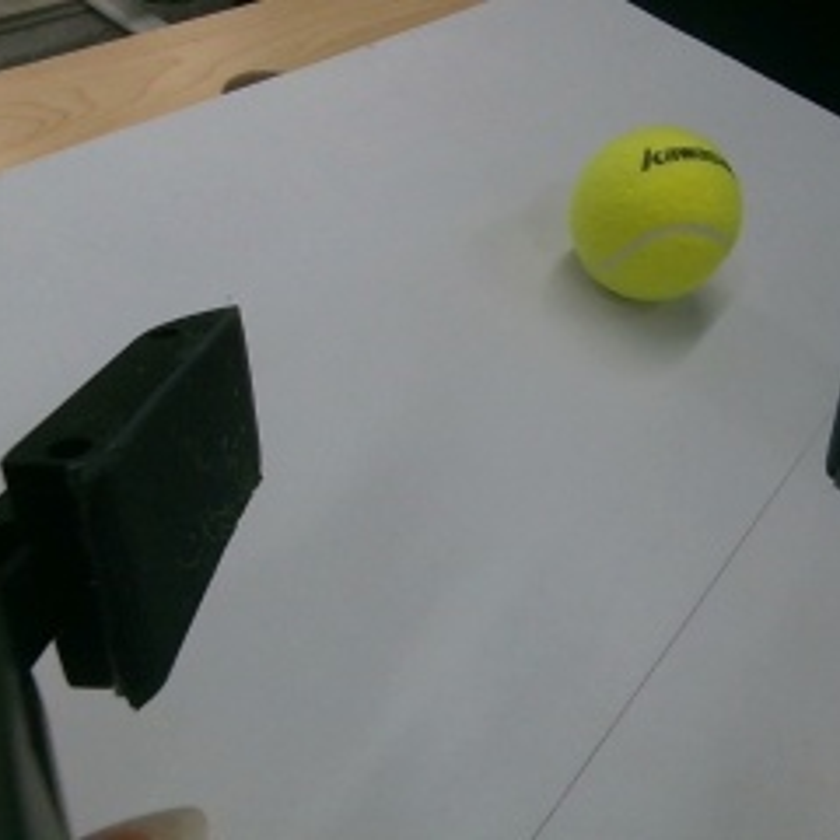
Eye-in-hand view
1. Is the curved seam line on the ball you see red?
No, the curved seam line on the ball is white.
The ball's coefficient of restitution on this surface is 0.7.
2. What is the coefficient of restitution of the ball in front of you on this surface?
The ball's coefficient of restitution on this surface is 0.7.
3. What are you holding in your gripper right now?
Nothing
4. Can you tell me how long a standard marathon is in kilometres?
About 42.2 kilometres
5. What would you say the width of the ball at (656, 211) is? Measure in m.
0.064 m.
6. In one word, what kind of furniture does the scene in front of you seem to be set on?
Table
